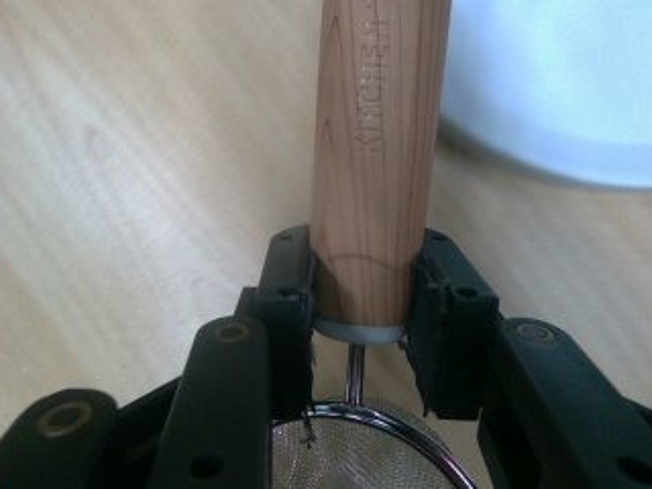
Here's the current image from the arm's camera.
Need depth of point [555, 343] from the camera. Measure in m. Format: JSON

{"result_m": 0.070}

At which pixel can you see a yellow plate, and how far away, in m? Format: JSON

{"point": null, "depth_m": null}

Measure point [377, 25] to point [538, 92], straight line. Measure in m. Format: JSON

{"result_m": 0.086}

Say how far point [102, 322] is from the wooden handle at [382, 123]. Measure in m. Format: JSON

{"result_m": 0.118}

